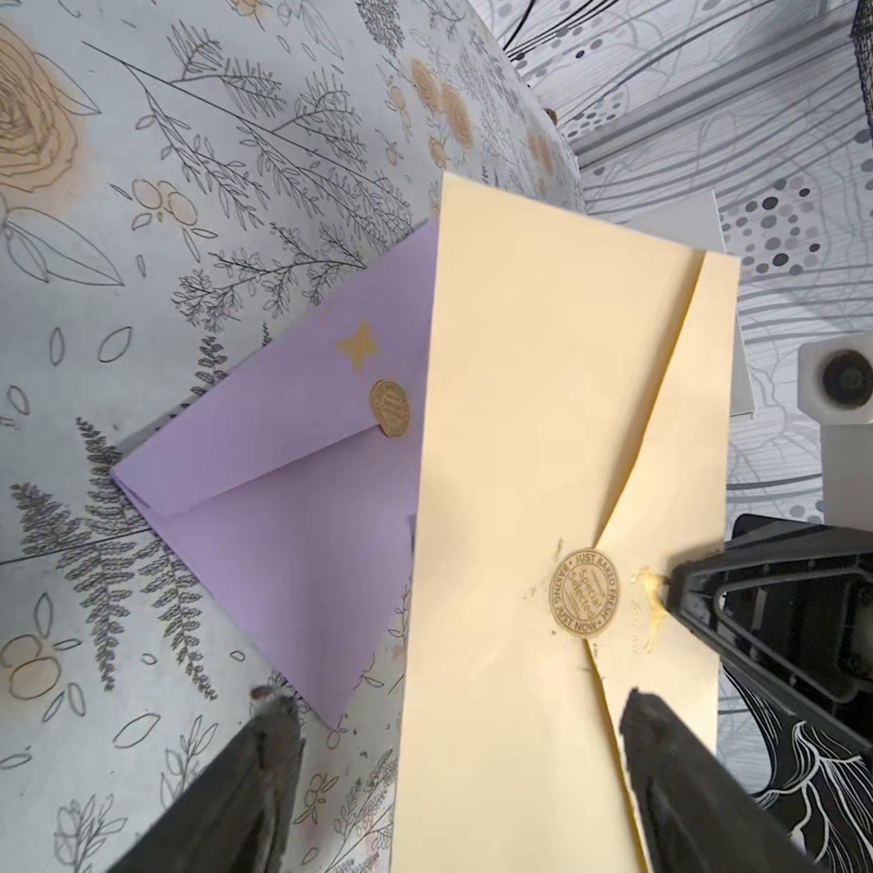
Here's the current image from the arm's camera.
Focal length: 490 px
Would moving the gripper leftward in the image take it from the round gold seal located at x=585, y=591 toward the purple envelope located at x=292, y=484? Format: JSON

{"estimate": "yes"}

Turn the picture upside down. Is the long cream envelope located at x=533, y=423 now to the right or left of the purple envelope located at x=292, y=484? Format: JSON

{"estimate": "left"}

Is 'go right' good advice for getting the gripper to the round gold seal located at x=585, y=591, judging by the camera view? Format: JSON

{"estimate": "yes"}

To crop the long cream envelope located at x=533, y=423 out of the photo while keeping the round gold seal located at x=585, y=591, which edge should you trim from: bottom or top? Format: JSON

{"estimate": "top"}

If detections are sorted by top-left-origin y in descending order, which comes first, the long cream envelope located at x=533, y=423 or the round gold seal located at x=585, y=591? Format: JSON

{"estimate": "the round gold seal"}

